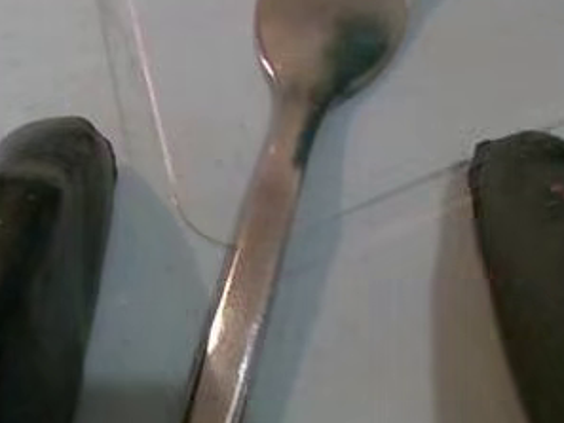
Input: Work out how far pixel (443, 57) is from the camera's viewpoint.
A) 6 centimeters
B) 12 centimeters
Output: B) 12 centimeters
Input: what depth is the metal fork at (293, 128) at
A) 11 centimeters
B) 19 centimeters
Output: A) 11 centimeters
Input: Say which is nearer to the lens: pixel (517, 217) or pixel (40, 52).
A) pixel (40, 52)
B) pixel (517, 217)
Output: B) pixel (517, 217)
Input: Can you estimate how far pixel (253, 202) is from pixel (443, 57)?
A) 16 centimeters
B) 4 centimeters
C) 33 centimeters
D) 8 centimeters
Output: B) 4 centimeters
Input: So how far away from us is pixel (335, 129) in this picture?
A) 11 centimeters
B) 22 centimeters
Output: A) 11 centimeters
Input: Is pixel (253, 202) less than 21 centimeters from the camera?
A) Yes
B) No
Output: A) Yes
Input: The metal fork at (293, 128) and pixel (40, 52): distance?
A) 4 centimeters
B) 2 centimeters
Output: A) 4 centimeters
